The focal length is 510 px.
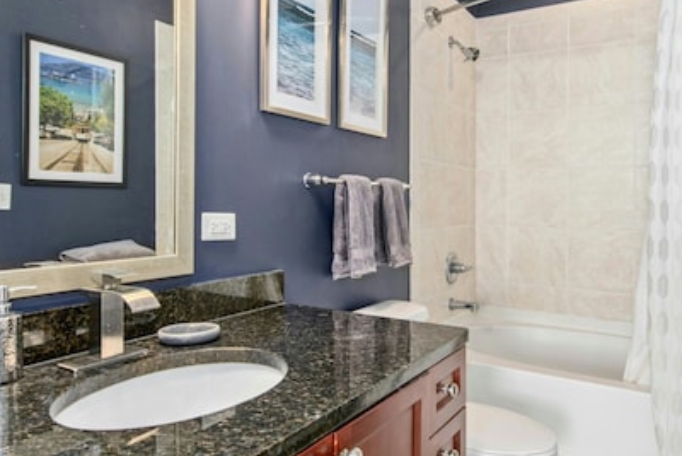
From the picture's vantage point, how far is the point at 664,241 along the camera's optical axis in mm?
1914

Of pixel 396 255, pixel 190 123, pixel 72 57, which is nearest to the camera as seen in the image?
pixel 72 57

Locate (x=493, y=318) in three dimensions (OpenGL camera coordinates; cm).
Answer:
(89, -52, -296)

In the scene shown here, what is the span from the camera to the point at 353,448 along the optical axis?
85 centimetres

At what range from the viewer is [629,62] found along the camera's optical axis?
252 centimetres

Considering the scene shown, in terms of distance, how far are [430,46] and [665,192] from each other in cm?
125

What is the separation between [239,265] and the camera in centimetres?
146

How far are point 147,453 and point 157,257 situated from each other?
65 centimetres

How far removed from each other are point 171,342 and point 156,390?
0.12 meters

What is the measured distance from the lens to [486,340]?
2810 millimetres

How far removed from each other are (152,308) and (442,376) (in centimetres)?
63

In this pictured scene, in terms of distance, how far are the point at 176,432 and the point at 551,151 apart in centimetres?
259

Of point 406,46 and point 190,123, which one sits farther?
point 406,46

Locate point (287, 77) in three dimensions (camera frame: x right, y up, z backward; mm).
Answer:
(-160, 460, -1574)

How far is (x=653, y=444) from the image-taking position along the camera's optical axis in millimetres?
1912

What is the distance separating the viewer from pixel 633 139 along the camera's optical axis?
254 centimetres

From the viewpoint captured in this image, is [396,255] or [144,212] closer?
[144,212]

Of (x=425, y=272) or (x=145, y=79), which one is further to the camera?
(x=425, y=272)

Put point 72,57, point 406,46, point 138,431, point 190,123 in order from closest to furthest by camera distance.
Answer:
point 138,431, point 72,57, point 190,123, point 406,46

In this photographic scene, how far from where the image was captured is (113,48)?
3.79ft

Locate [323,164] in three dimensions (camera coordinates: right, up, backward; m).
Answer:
(-0.06, 0.22, -1.77)

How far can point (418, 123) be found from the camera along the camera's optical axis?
93.8 inches

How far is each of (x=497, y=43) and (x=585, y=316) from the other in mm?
1624
